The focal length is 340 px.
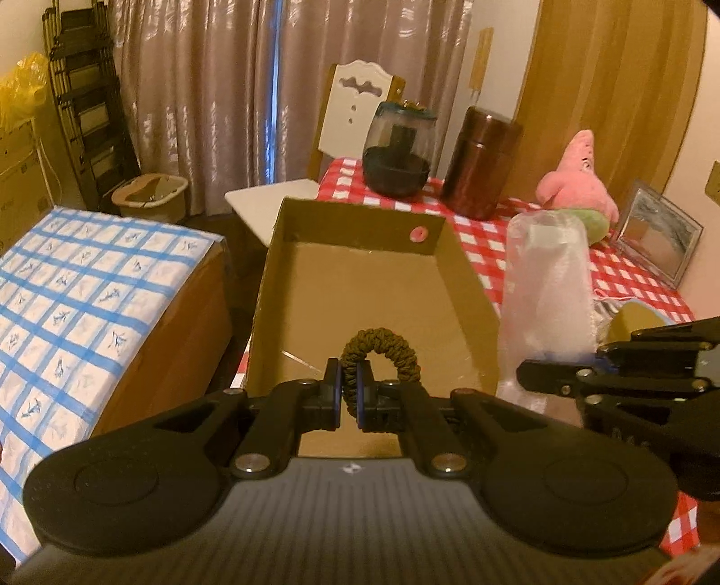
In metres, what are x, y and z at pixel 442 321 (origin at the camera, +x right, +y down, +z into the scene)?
(0.101, 0.040, 0.361)

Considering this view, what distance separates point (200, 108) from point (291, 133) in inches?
20.67

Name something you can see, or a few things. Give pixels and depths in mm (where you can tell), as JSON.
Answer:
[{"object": "mesh bag", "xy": [547, 288]}, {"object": "brown canister", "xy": [482, 162], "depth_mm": 518}, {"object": "glass jar", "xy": [398, 149]}, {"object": "open cardboard box", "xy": [464, 279], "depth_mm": 360}, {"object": "pink plush", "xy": [578, 178], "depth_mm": 523}, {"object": "dark olive hair scrunchie", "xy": [383, 349]}]

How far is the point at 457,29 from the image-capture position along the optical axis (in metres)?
1.06

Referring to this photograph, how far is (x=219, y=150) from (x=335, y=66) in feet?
2.62

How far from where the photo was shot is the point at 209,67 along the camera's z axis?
1261mm

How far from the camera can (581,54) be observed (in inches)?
17.57

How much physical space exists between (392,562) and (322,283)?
350 millimetres

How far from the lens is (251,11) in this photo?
1.06 metres

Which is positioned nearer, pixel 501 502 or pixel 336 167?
pixel 501 502

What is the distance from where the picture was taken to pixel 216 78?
1304 millimetres

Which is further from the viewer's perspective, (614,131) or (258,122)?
(258,122)

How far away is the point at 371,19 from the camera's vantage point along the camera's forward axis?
1.10 metres

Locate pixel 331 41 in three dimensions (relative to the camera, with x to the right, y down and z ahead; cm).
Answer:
(-8.2, -105.7, 117.6)

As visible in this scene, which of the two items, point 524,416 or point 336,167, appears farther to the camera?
point 336,167

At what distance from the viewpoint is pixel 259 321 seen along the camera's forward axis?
0.834 feet

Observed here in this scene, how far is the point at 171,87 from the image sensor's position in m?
1.33

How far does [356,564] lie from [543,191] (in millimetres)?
669
